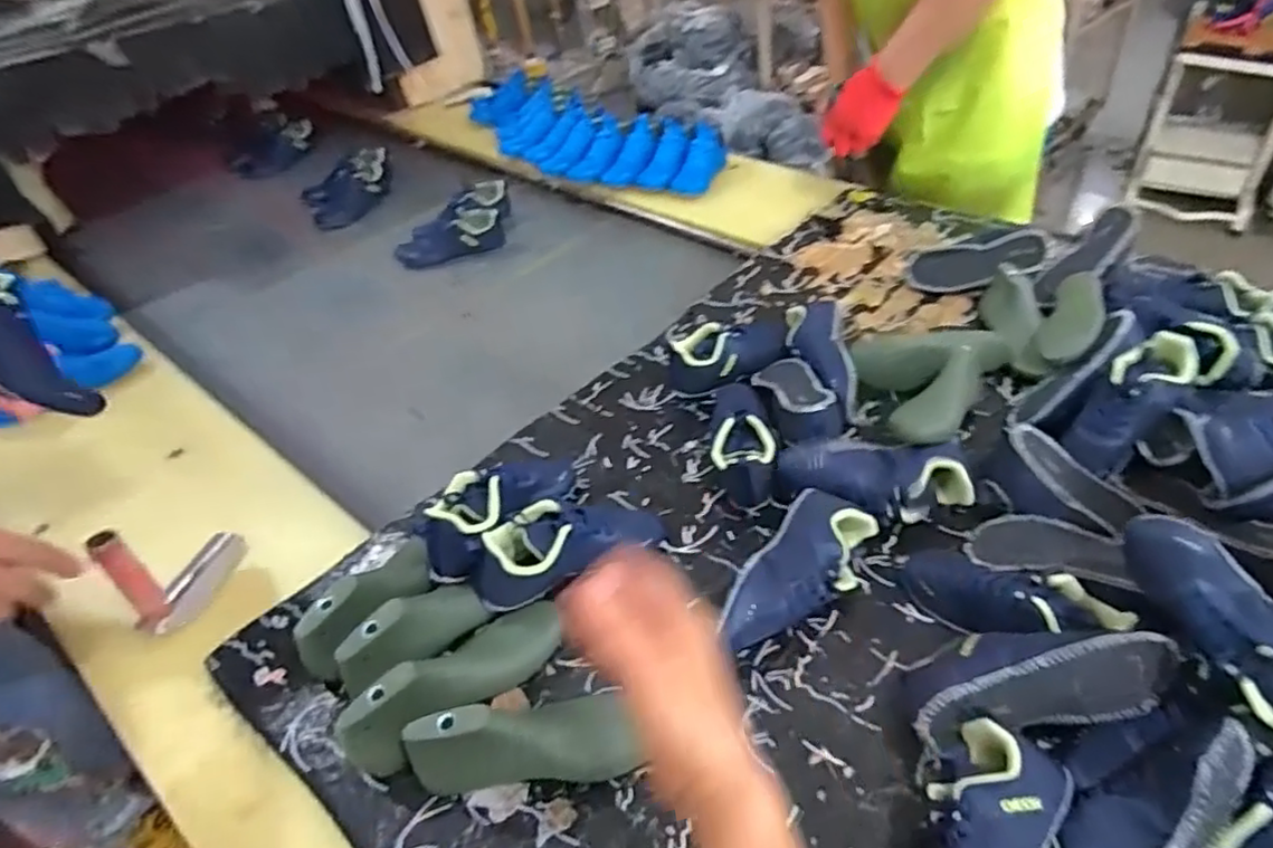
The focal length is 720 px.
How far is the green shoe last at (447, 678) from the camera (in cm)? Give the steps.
Opposite edges: (344, 755), (555, 606)
True size across the view ≈ 22.6 cm
Size in pixels = sqrt((555 - 344)^2 + (755 - 606)^2) = 258 px
Depth = focal length * true size / size in pixels = 720 * 22.6 / 258 = 63.1 cm
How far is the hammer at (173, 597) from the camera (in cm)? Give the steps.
Opposite edges: (84, 545), (248, 548)
True size across the view ≈ 16.5 cm
Size in pixels = sqrt((248 - 84)^2 + (548 - 545)^2) = 164 px
Depth = focal length * true size / size in pixels = 720 * 16.5 / 164 = 72.4 cm
